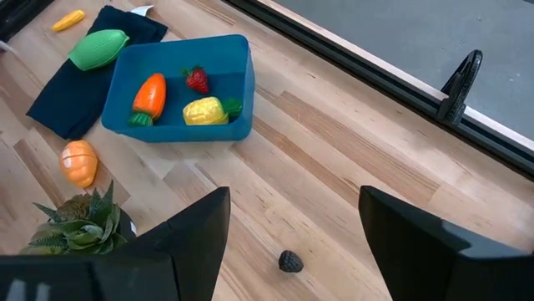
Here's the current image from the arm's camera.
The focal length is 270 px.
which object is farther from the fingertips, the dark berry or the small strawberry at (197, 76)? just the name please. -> the small strawberry
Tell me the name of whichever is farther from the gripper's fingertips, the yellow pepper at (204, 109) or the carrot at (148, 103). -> the carrot
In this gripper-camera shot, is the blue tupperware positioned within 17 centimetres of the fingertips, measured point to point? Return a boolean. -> false
